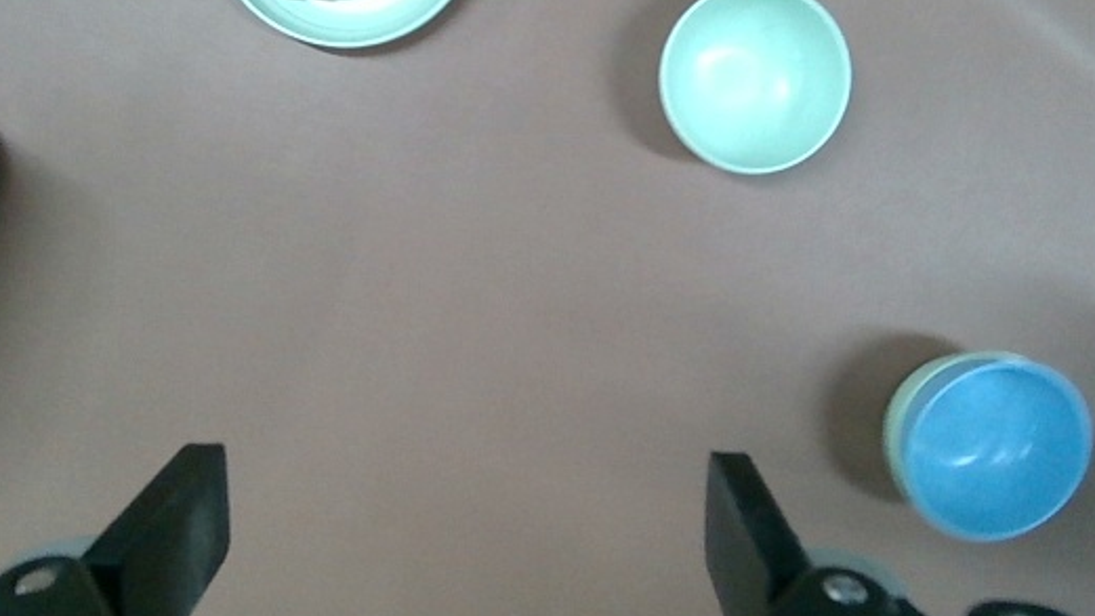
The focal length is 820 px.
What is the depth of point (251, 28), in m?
0.61
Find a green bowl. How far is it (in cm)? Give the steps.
Location: (753, 78)
Edge pixels: (660, 77), (850, 77)
Span in the image = 850 − 660 = 190 px
Real span ≈ 13.3 cm
Depth = focal length × real span ÷ span in the image = 820 × 13.3 ÷ 190 = 57.4 cm
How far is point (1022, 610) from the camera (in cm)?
9.7
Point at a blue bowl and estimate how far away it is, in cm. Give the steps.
Location: (986, 429)
Edge pixels: (887, 446), (1091, 446)
Span in the image = 1091 − 887 = 204 px
Real span ≈ 14.2 cm
Depth = focal length × real span ÷ span in the image = 820 × 14.2 ÷ 204 = 57.1 cm
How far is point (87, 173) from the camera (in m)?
0.62
